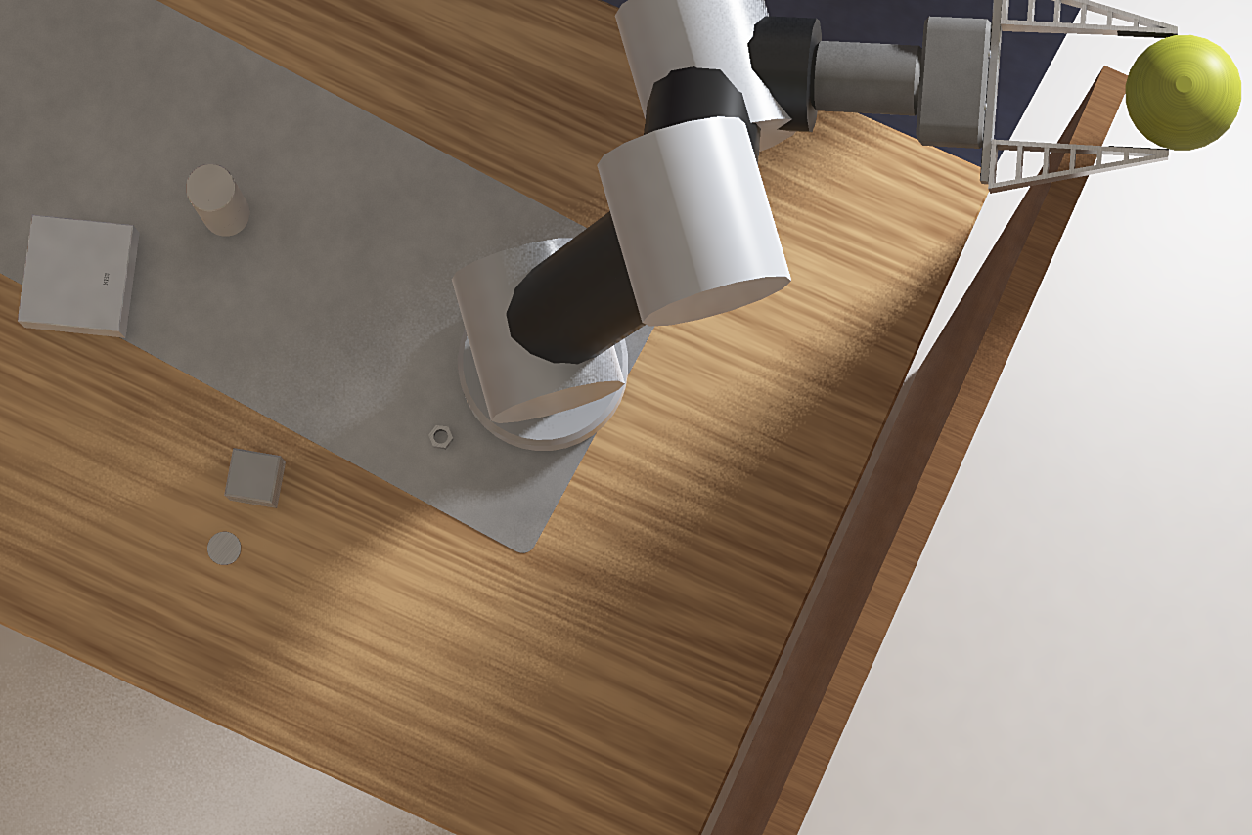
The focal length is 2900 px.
The camera is separated from the box at (78, 276) by 2.17 metres.
The distance between the lens and the coin at (224, 548) is 2.17 metres.
Measured from the camera, the nut at (435, 431) is 2.17 metres away.
